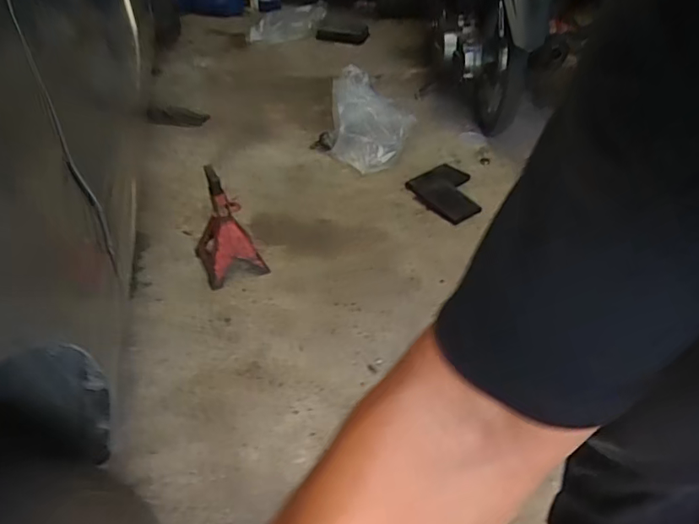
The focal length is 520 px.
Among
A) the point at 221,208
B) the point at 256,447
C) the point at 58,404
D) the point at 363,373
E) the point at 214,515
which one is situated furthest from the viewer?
the point at 221,208

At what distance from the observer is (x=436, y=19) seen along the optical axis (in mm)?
2351

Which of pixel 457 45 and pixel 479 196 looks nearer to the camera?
pixel 479 196

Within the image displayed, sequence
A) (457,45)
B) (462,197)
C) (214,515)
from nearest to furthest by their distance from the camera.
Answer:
(214,515)
(462,197)
(457,45)

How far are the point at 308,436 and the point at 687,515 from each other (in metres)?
0.689

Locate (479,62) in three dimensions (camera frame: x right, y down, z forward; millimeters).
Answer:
(507, -781, 2029)

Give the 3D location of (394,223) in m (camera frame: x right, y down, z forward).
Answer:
(0.140, -0.119, 1.610)

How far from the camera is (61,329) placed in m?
1.232

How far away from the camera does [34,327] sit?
48.45 inches

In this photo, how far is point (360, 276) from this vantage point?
1.431 metres

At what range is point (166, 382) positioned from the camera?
116.8cm

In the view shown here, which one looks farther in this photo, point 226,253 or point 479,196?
point 479,196

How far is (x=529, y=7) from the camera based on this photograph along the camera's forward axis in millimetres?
1732

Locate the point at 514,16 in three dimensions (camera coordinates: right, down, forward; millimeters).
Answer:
(546, -812, 1716)

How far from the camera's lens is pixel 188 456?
1.034m

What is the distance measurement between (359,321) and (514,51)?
44.75 inches

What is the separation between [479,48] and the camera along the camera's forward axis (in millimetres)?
1967

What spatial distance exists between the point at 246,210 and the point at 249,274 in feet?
0.938

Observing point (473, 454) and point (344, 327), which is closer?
point (473, 454)

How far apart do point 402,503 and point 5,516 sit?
0.298m

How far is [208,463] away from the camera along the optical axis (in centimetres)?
102.4

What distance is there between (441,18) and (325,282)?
1.522 meters

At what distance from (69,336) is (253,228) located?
1.914 ft
